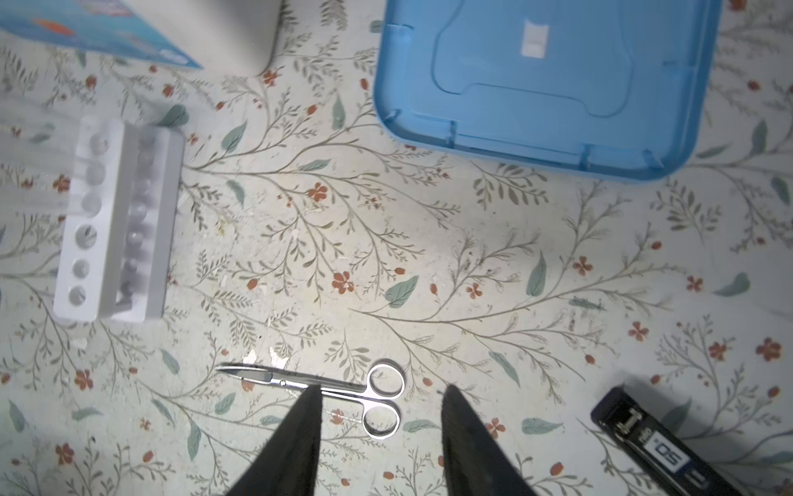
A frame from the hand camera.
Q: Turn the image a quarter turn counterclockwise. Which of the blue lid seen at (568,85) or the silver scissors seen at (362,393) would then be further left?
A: The blue lid
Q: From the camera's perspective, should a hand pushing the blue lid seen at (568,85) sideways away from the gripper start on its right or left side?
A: Left
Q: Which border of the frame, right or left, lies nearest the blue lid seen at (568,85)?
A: Right
